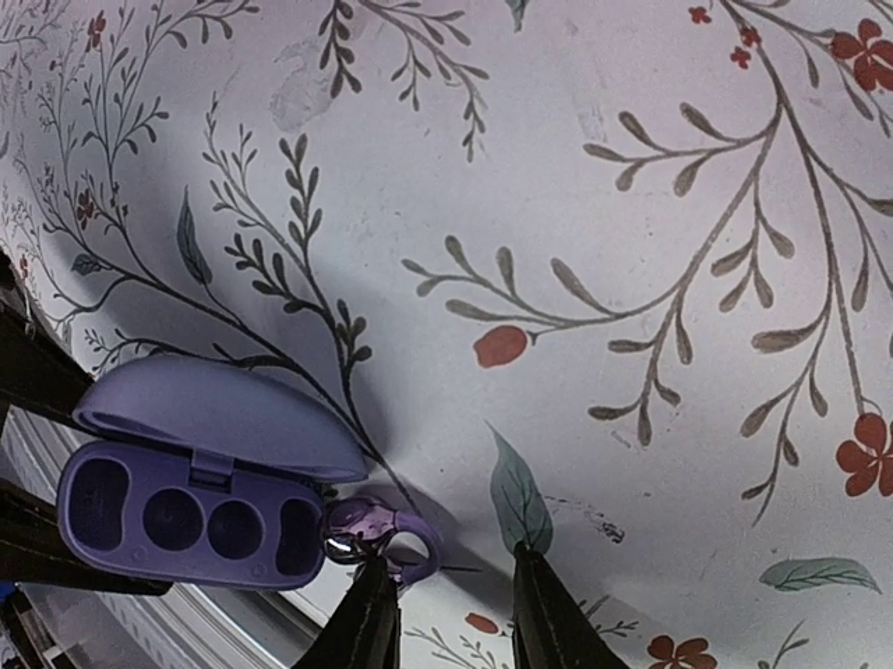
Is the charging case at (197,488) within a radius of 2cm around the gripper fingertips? no
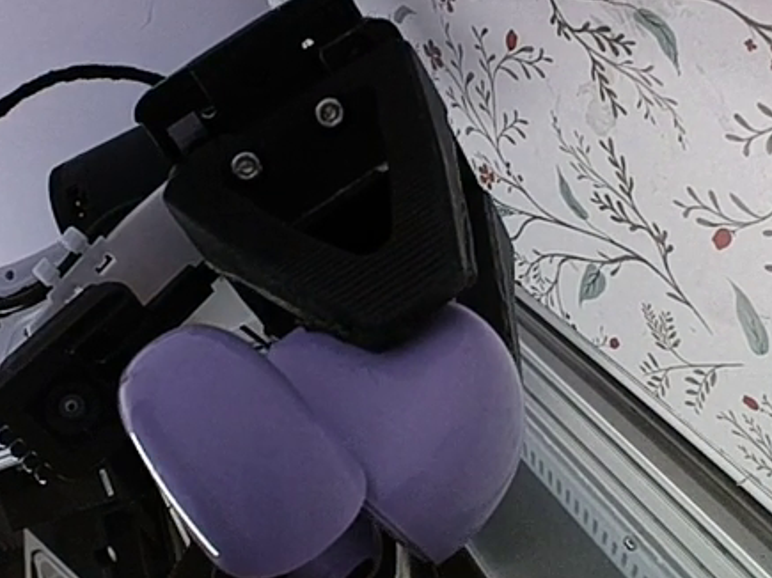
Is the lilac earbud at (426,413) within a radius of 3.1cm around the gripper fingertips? no
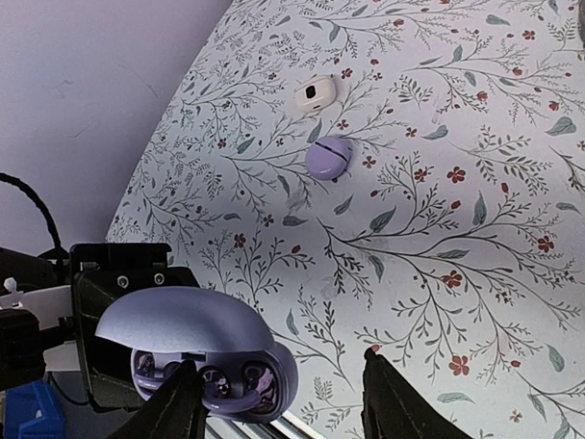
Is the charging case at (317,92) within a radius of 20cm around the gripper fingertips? no
